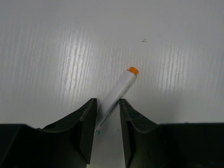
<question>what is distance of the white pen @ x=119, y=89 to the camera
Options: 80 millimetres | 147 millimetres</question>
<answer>147 millimetres</answer>
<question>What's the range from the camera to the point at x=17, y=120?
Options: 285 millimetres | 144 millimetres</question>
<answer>144 millimetres</answer>
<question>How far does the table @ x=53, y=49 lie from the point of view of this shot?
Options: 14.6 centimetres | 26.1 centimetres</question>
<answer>14.6 centimetres</answer>
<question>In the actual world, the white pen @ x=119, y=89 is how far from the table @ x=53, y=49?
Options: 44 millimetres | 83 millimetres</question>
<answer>83 millimetres</answer>
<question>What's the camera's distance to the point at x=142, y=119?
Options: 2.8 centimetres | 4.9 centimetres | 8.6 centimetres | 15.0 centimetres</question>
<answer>8.6 centimetres</answer>
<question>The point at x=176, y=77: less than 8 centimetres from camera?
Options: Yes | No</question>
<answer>No</answer>
